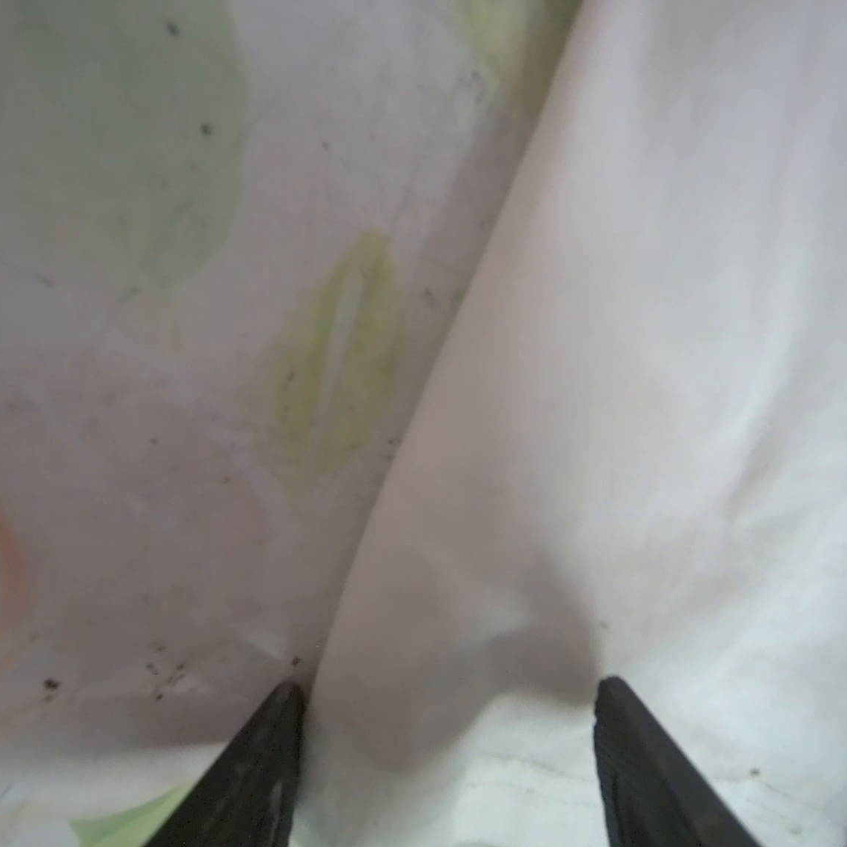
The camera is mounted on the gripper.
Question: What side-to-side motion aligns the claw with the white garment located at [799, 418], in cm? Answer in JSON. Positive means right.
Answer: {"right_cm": 6.4}

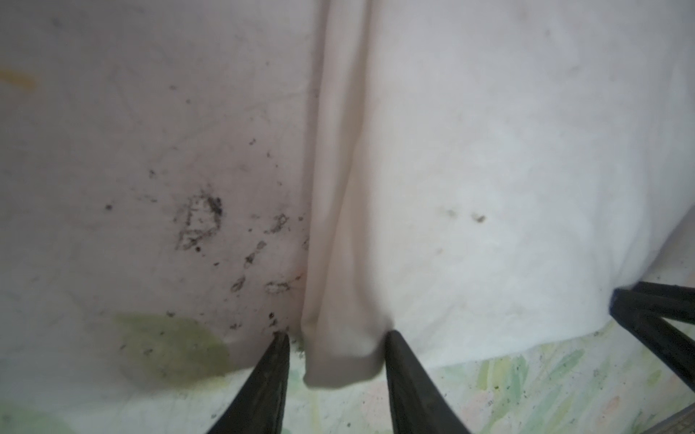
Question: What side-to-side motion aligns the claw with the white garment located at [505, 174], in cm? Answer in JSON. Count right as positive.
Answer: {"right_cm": 6.1}

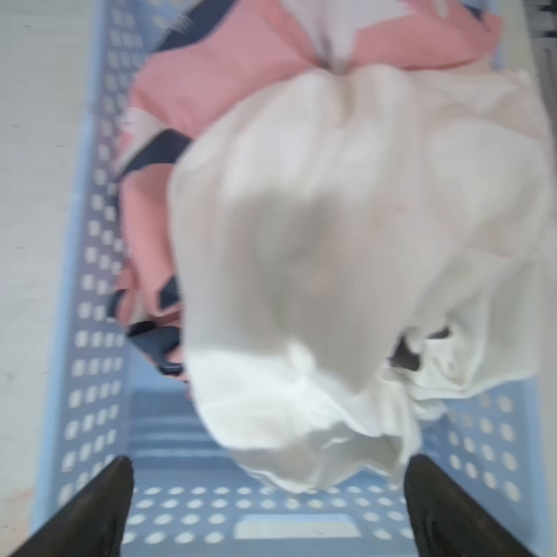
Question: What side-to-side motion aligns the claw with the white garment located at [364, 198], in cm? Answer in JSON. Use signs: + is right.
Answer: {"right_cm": 4.4}

